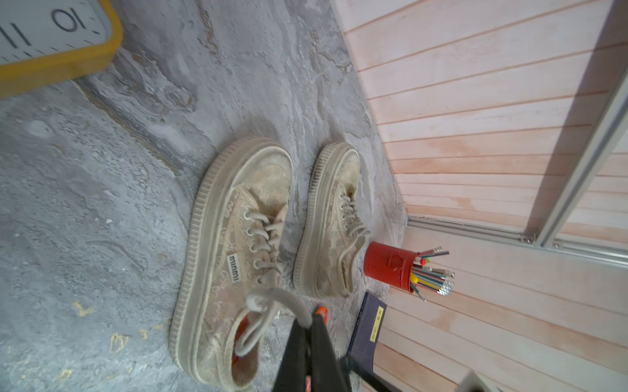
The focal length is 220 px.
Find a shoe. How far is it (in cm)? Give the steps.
Position in the image: (337, 234)
Edge pixels: (307, 215), (365, 226)
Apparent size = sqrt((365 - 307)^2 + (226 - 215)^2) = 59 px
Physical size ≈ 9.3 cm
Depth = focal length * physical size / apparent size = 220 * 9.3 / 59 = 34.7 cm
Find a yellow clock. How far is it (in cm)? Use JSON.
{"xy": [60, 37], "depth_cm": 13.0}
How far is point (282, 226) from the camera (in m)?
0.252
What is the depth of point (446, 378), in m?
0.640
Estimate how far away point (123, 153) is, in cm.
18.1
